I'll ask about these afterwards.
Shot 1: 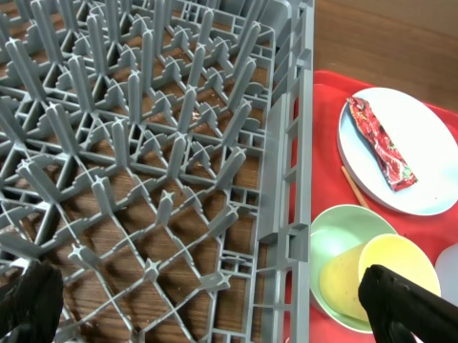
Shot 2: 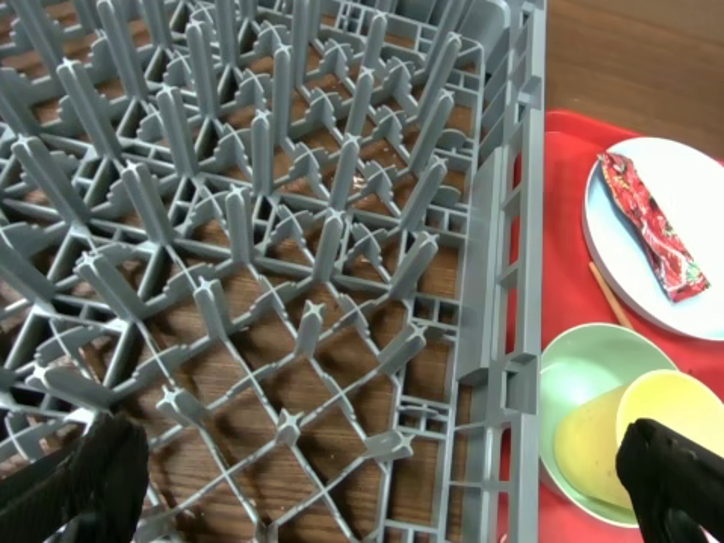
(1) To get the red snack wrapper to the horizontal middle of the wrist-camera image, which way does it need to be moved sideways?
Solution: Left
